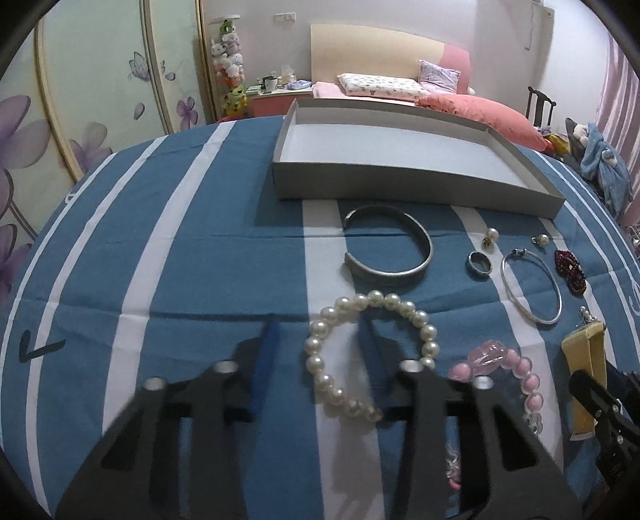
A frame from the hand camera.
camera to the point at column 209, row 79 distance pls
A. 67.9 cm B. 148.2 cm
B
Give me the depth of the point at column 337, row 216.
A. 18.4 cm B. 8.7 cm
A
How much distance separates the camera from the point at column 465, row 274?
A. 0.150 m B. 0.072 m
A
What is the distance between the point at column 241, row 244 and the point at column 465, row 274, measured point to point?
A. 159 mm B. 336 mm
A
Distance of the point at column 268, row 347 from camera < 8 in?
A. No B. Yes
B
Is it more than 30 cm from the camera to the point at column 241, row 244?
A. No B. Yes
A
